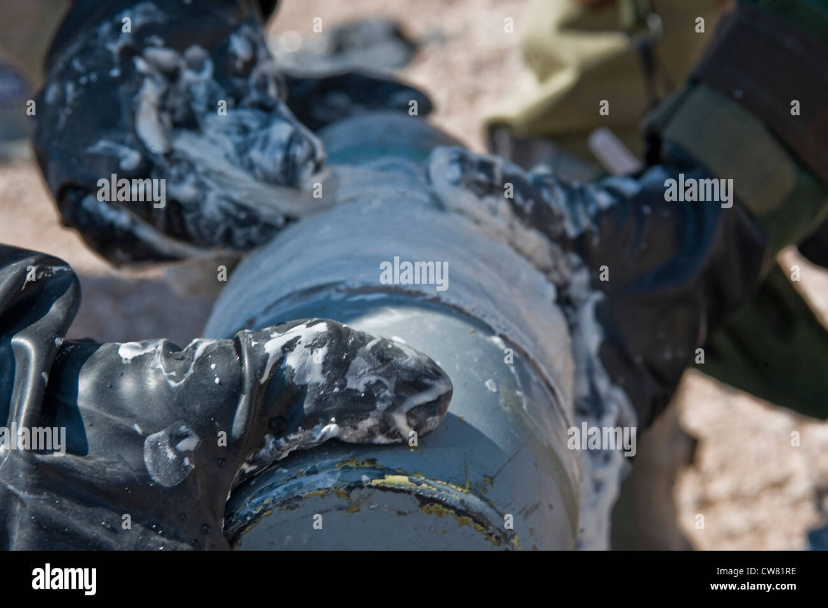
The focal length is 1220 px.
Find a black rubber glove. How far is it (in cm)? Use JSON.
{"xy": [635, 256], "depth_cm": 67.2}
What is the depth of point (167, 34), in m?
0.62
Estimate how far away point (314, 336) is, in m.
0.50
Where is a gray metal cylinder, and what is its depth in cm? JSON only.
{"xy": [460, 332], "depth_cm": 55.9}
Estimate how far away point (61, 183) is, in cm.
62.5
